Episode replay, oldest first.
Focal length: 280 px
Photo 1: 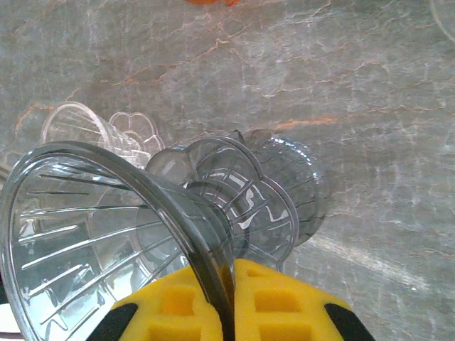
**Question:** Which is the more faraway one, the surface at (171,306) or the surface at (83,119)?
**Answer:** the surface at (83,119)

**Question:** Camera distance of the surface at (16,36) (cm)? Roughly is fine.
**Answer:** about 42cm

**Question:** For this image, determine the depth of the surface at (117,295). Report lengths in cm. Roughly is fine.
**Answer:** about 14cm

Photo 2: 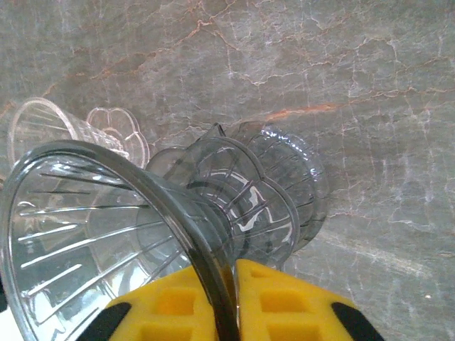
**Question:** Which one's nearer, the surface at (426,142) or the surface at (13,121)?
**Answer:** the surface at (426,142)

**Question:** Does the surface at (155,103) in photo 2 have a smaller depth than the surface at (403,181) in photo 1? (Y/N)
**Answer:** N

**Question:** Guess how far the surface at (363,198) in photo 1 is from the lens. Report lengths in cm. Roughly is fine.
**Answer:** about 23cm

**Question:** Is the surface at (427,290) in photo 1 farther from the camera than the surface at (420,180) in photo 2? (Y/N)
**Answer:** Y

